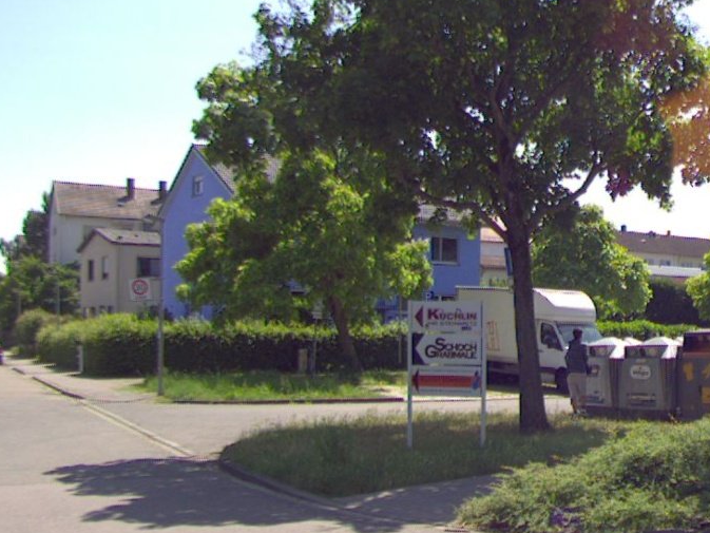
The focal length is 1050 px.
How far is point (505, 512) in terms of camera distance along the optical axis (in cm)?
880

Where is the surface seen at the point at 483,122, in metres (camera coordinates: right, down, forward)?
(2.08, -2.21, 16.92)

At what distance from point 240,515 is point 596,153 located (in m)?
10.6

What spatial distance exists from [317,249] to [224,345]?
29.9 ft

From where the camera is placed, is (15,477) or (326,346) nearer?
(15,477)

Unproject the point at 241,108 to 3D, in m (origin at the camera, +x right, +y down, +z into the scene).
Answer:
(-1.40, -1.98, 14.54)

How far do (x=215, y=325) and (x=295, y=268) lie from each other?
3.66 meters

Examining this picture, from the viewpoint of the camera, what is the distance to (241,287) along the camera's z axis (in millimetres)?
30281

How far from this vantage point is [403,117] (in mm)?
15268

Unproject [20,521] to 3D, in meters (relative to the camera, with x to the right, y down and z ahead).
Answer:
(-2.74, 2.09, 9.52)

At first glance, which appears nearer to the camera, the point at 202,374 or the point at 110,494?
the point at 110,494

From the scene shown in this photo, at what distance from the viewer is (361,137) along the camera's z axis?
14418 mm

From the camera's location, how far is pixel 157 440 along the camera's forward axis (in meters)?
17.1

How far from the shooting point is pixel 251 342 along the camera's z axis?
38514 millimetres

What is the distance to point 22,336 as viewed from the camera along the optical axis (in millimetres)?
71173

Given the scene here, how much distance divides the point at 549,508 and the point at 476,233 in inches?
495

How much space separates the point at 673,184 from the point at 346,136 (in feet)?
23.1

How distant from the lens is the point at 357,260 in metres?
30.1

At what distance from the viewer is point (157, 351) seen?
38718 millimetres

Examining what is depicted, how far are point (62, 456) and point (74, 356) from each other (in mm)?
33313

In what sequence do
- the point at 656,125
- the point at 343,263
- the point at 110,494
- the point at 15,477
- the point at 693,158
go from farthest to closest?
1. the point at 343,263
2. the point at 693,158
3. the point at 656,125
4. the point at 15,477
5. the point at 110,494

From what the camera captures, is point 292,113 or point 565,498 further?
point 292,113

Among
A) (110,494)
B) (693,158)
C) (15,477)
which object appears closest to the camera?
(110,494)
